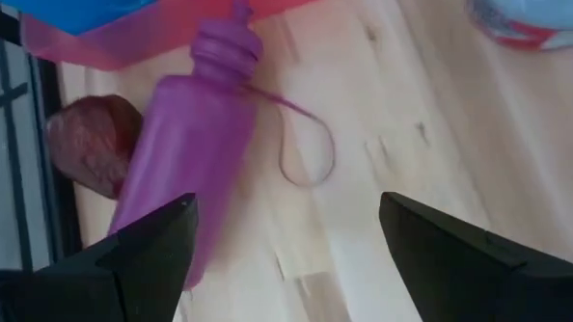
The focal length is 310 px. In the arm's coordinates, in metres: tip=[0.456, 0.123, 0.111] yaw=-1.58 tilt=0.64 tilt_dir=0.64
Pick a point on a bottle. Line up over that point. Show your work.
Bottle: at (188, 169)
Going straight down, the gripper lands at: (350, 201)
Offset right in the image ~ -0.084 m
Offset up in the image ~ 0.019 m
Image right, in the arm's axes = (cos(yaw), sin(yaw)) = (cos(-1.58), sin(-1.58)) = (-0.009, -1.000)
Image up, in the arm's axes = (-sin(yaw), cos(yaw)) = (1.000, -0.009)
Move = offset right * image right + offset up * image up = -0.084 * (-0.009, -1.000) + 0.019 * (1.000, -0.009) = (0.020, 0.084) m
Target = tip + move = (0.456, 0.123) + (0.020, 0.084) = (0.476, 0.207) m
Length of the move = sqrt(0.020**2 + 0.084**2) = 0.086 m
Lined up before moving (within 0.02 m)? 0.086 >= 0.02, so no
